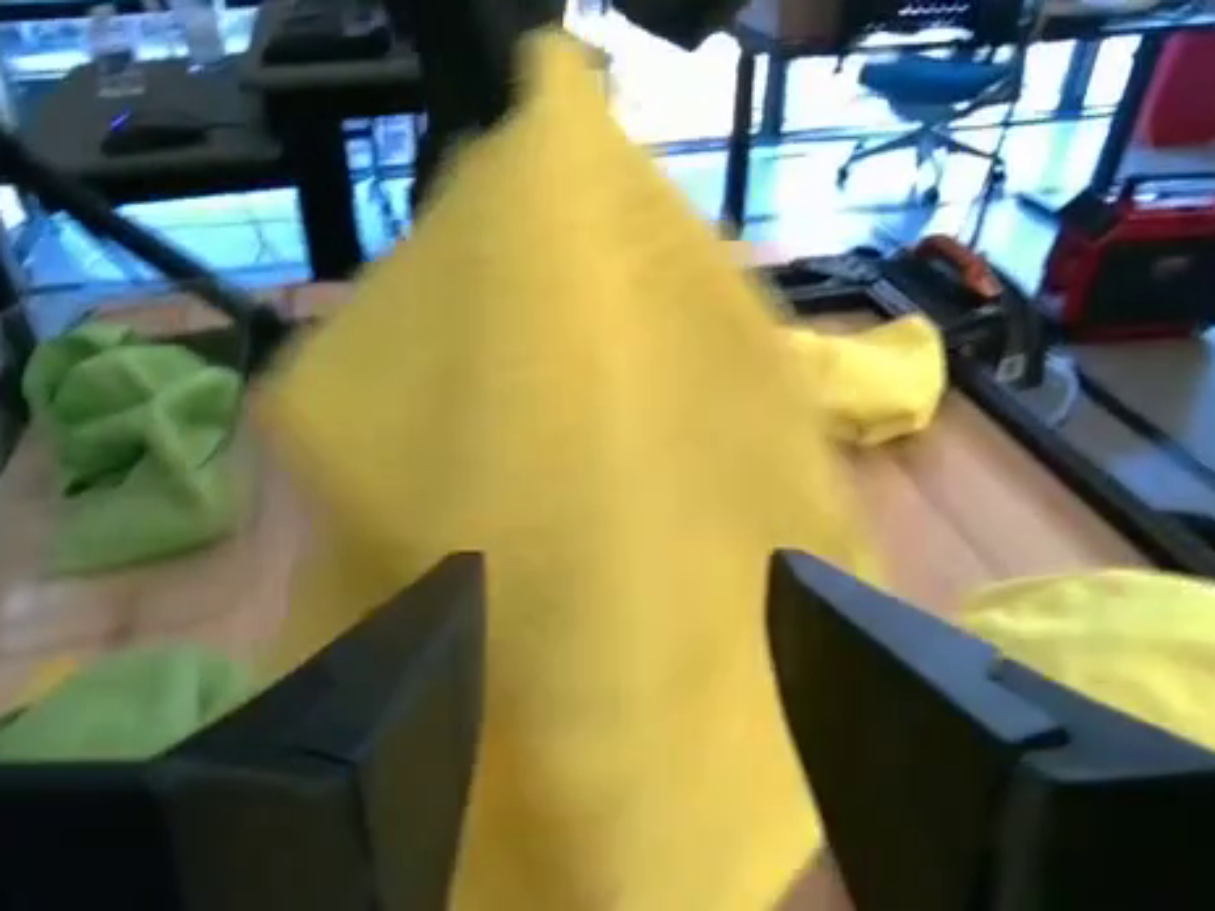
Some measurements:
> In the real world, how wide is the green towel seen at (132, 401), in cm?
Roughly 12.4 cm.
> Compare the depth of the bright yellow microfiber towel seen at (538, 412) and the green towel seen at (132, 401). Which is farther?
The green towel is deeper.
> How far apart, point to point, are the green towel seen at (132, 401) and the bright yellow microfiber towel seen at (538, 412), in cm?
Around 51.3 cm.
